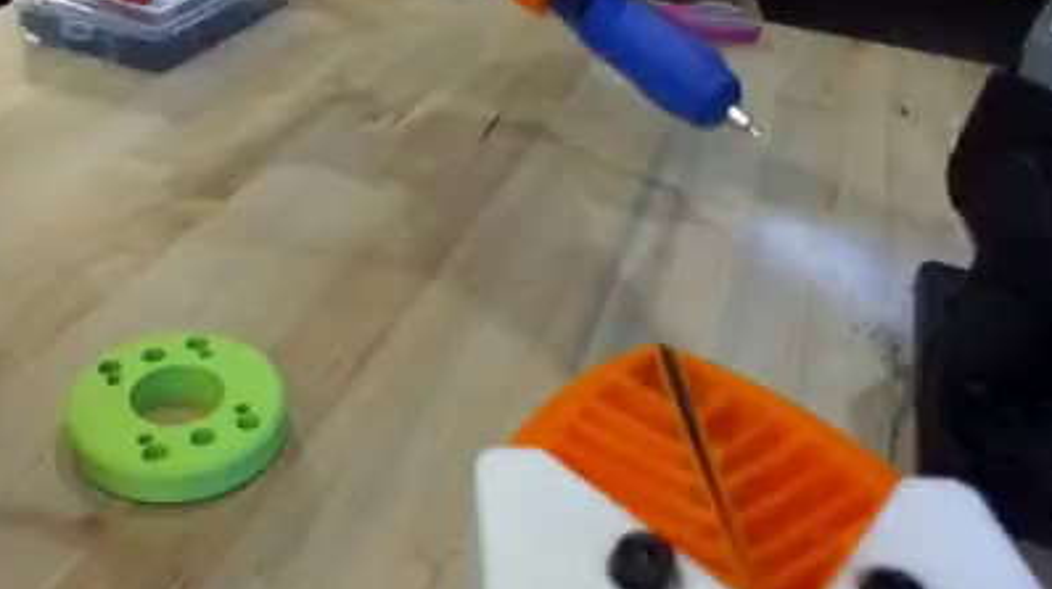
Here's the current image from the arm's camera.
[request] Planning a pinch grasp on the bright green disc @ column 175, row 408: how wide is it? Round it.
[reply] approximately 0.09 m
